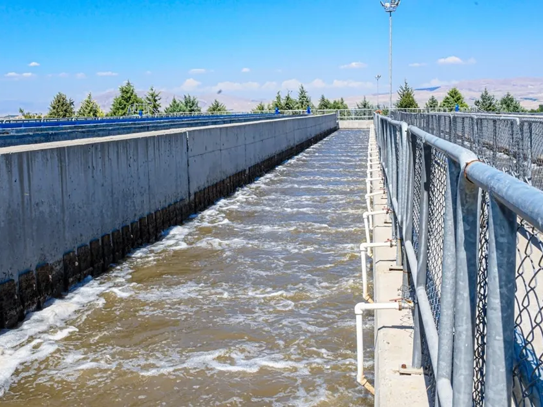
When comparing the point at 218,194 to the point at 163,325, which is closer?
the point at 163,325

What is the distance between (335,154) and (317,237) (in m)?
27.2

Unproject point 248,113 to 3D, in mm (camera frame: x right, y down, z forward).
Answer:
(-2374, -9307, 72401)

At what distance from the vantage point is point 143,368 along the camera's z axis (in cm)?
714

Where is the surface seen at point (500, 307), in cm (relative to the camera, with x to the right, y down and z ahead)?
(62, 28, 193)

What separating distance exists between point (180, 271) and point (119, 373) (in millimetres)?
4315

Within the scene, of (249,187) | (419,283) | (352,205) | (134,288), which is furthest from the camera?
(249,187)

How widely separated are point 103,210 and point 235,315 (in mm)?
3808

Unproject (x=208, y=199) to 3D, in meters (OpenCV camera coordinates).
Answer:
(-1.75, -0.12, 19.42)

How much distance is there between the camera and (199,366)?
7.21m

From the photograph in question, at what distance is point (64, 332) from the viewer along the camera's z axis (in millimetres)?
8256

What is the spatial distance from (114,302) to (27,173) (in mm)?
2082

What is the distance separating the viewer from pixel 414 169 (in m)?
5.74

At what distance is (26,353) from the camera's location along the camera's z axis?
24.7ft

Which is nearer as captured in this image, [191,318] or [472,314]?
[472,314]

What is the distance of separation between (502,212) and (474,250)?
55cm

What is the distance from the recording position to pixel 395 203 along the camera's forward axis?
795 cm

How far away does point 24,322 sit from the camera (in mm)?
8539

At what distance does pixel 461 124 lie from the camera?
21473 millimetres

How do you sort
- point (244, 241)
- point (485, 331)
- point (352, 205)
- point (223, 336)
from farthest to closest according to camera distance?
point (352, 205) > point (244, 241) > point (223, 336) > point (485, 331)

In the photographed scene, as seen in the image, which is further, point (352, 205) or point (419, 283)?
point (352, 205)

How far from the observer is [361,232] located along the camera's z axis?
14.8 metres

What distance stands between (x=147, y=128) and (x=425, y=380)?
834 inches
